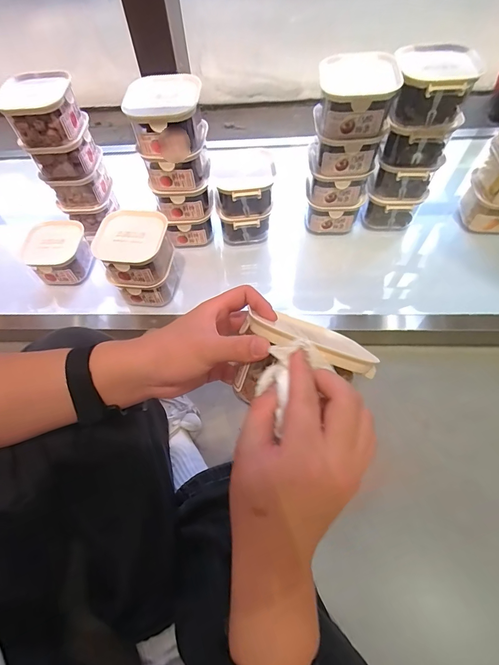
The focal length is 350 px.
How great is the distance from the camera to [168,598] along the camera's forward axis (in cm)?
36.1

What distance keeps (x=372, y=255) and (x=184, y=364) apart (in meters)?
0.595

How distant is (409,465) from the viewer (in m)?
0.539

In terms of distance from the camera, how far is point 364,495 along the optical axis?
521mm

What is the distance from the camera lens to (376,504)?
1.699 ft

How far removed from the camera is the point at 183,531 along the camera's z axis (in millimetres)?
395

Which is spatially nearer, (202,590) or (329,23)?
(202,590)

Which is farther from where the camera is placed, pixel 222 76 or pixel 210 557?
pixel 222 76

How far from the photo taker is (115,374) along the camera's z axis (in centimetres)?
29.9

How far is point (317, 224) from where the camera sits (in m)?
0.720

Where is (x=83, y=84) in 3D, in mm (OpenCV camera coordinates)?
(-539, -801, 1114)

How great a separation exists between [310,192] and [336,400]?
545mm

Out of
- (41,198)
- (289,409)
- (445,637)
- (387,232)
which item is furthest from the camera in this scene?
(41,198)

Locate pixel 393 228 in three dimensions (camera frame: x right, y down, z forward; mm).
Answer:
(288, -210, 727)

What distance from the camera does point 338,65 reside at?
0.555m

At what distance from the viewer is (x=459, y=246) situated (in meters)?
0.763

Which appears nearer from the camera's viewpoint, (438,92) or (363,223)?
(438,92)

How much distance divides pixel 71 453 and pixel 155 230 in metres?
0.373

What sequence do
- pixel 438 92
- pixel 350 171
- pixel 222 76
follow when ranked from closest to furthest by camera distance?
pixel 438 92, pixel 350 171, pixel 222 76

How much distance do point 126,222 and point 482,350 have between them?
2.128 feet

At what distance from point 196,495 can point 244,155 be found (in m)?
0.575

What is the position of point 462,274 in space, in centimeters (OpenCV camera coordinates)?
(43.5, -11.8, 74.4)

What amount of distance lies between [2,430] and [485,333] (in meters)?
0.709
